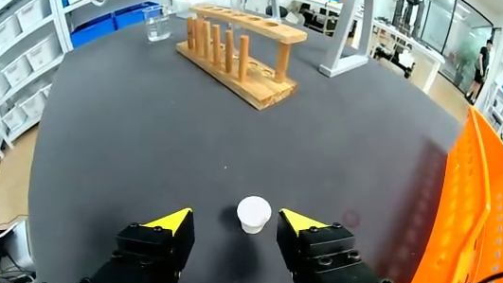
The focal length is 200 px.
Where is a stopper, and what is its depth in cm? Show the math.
Position in the image: (253, 213)
Opposite edges: (241, 226), (266, 201)
Span in the image = √((266 − 241)² + (226 − 201)²) = 35 px
True span ≈ 2.3 cm
Depth = focal length × true span ÷ span in the image = 200 × 2.3 ÷ 35 = 13.1 cm
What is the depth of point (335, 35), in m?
0.258
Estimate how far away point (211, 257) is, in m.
0.122
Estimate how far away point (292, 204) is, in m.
0.151
